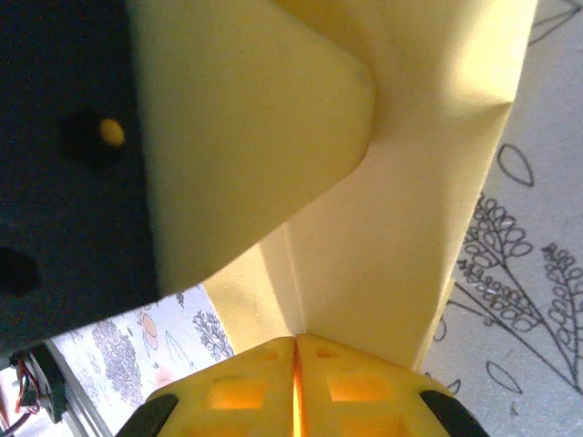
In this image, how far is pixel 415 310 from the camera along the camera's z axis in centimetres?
6.8

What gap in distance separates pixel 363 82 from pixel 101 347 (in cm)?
21.7

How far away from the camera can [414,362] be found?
0.071 meters

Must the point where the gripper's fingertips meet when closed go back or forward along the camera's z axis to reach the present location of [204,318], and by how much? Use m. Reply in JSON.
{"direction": "forward", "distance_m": 0.028}

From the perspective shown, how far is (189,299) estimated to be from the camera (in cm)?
12.4

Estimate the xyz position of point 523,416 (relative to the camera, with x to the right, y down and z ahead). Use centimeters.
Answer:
(4.0, 3.4, 6.1)

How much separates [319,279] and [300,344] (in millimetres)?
17

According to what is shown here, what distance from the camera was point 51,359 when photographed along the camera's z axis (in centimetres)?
30.2

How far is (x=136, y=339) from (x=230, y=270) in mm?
96

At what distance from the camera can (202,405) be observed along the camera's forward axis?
6.0 centimetres

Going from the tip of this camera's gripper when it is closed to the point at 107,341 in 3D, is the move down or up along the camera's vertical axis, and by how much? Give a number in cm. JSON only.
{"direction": "down", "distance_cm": 3.3}

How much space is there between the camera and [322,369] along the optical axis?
72 mm

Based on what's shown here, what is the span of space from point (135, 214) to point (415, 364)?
2.43 inches

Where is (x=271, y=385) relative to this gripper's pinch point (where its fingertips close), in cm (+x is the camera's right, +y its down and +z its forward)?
(-0.6, -0.4, -2.7)

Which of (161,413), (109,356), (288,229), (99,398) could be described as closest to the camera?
(161,413)

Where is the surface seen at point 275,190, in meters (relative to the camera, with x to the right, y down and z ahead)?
(-0.002, -0.004, 0.046)

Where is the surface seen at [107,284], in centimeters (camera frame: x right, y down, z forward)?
(-2.0, 0.7, 3.8)

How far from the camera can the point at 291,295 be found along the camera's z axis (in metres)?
0.088

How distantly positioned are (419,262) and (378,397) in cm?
2.7

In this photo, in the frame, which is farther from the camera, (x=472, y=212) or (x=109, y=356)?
(x=109, y=356)

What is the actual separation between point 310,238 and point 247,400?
0.035 metres

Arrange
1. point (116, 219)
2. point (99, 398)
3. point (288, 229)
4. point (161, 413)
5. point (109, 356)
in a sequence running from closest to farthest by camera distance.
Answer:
1. point (116, 219)
2. point (161, 413)
3. point (288, 229)
4. point (109, 356)
5. point (99, 398)

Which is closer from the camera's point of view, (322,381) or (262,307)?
(322,381)

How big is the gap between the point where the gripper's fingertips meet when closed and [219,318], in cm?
3.1

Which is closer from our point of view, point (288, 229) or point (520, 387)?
point (520, 387)

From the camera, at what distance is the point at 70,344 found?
0.819ft

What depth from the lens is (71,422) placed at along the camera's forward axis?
320 mm
